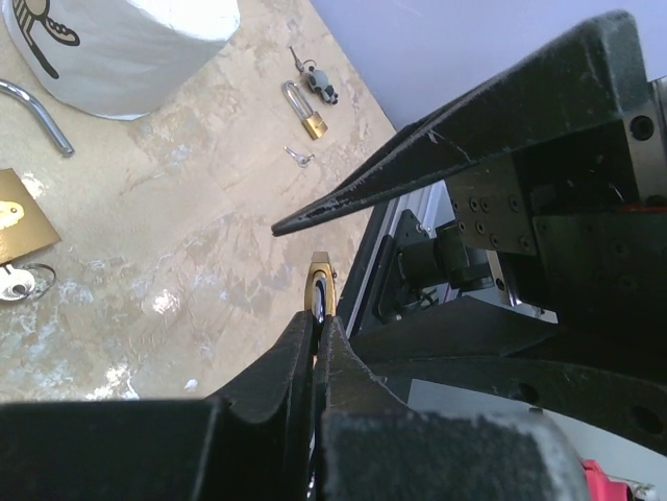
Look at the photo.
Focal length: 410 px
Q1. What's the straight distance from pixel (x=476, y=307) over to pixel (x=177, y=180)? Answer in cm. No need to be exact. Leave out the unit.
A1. 27

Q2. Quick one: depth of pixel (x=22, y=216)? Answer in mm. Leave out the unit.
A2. 238

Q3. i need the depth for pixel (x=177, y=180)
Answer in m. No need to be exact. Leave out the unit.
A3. 0.34

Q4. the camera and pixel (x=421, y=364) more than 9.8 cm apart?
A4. Yes.

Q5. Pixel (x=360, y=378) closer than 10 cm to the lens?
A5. Yes.

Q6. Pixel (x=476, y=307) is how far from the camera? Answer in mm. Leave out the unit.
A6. 169

